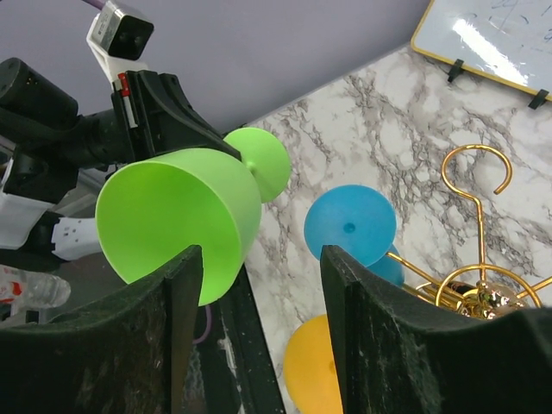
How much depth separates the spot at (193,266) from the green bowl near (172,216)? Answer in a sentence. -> Subtracting the depth of the spot at (193,266) from that of the green bowl near (172,216) gives 3.3 inches.
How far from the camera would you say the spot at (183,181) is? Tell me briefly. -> The depth of the spot at (183,181) is 8.0 inches.
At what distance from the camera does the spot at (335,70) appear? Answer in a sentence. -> The estimated depth of the spot at (335,70) from the camera is 30.0 inches.
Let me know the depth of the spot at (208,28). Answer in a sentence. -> In camera coordinates, the spot at (208,28) has a depth of 23.6 inches.
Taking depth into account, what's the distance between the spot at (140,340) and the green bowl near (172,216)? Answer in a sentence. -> Measured point to point, the spot at (140,340) and the green bowl near (172,216) are 5.5 inches apart.
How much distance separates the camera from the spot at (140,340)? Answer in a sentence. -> The distance from the camera to the spot at (140,340) is 3.0 inches.
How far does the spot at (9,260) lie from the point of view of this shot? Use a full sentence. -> The distance from the camera to the spot at (9,260) comes out to 20.3 inches.
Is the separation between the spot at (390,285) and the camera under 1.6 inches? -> no
